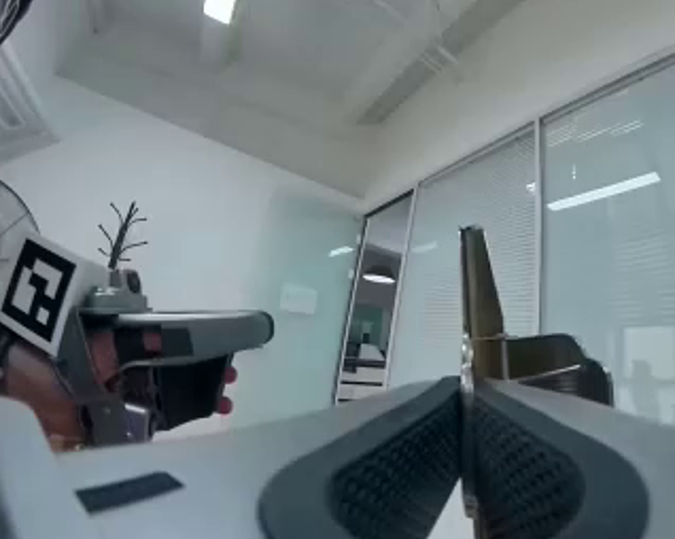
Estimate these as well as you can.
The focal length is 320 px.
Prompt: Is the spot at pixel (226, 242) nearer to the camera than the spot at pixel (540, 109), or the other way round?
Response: spot at pixel (540, 109)

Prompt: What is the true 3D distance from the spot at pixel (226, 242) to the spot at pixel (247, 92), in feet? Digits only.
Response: 5.4

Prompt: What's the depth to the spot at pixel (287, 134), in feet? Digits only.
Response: 10.9

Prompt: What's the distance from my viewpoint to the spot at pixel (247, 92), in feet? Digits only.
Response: 10.6

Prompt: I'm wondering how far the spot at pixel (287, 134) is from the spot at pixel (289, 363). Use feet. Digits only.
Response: 7.3

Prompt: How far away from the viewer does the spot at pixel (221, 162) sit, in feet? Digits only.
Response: 9.6

